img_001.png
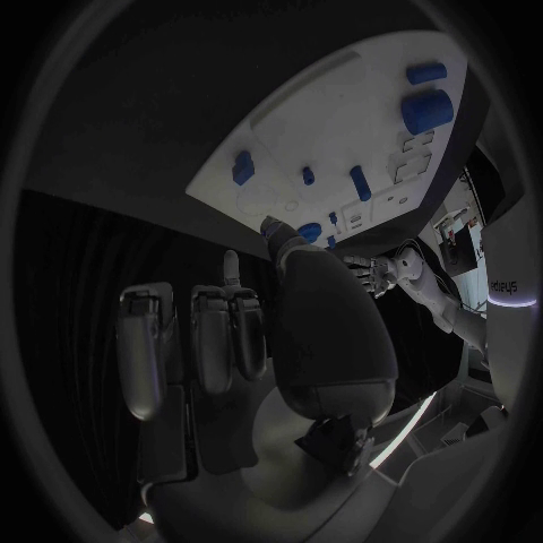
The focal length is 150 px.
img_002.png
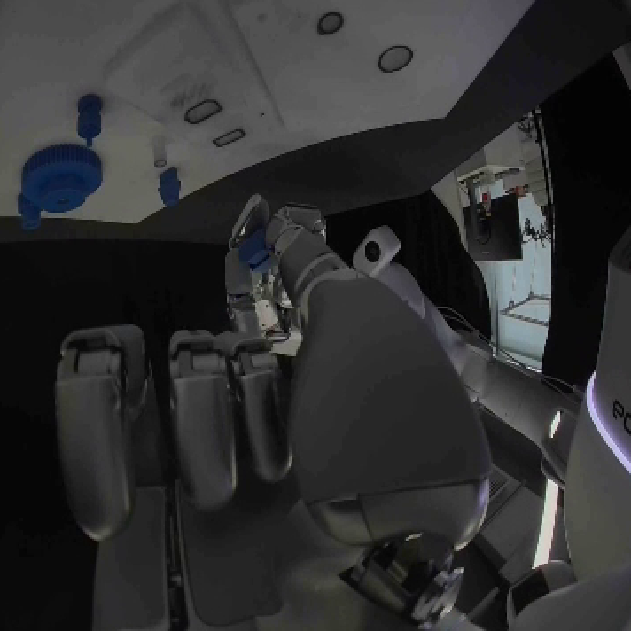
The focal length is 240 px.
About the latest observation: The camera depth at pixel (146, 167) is 15.4 cm.
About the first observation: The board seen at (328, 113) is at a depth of 10.4 cm.
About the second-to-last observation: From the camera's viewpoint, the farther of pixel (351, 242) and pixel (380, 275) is pixel (351, 242).
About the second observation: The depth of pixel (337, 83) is 12.6 cm.
